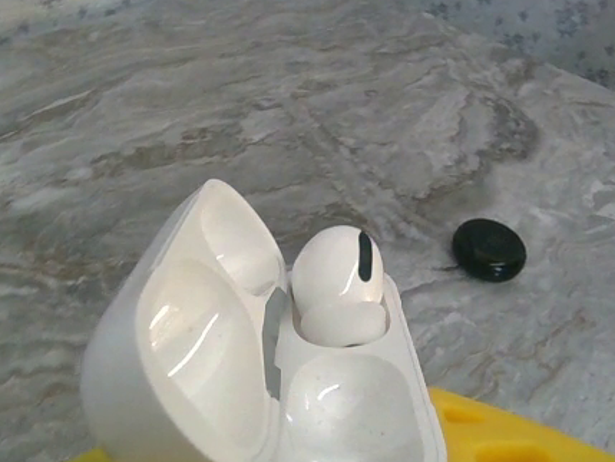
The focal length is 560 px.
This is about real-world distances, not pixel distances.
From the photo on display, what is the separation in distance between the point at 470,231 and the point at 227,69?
27.4cm

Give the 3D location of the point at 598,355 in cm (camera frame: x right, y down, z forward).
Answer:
(17.5, 7.4, 33.2)

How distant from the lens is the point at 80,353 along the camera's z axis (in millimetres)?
289

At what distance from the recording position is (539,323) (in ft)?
1.129

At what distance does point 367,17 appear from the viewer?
0.648 metres

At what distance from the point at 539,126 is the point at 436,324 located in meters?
0.284

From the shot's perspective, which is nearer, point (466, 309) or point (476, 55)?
point (466, 309)

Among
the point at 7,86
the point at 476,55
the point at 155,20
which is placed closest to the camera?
the point at 7,86

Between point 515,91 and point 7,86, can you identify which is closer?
point 7,86

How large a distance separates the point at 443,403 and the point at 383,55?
54.9 cm

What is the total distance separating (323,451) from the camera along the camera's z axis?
64mm

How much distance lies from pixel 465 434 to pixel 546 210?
0.396 metres

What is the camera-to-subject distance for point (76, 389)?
275mm

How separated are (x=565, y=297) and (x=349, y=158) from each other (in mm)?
186

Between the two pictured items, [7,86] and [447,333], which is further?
[7,86]

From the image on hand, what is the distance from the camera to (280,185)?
40.5 cm

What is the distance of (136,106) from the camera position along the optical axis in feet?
1.476

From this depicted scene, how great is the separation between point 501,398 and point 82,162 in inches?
12.12

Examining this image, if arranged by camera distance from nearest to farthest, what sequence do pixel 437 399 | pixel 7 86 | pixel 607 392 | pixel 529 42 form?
1. pixel 437 399
2. pixel 607 392
3. pixel 7 86
4. pixel 529 42

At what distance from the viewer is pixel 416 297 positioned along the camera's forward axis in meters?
0.346

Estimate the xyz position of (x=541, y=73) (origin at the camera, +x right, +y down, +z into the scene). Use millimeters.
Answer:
(261, -175, 609)

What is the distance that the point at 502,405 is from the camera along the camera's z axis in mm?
299

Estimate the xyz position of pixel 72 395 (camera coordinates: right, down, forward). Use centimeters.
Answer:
(-11.1, 7.7, 27.2)
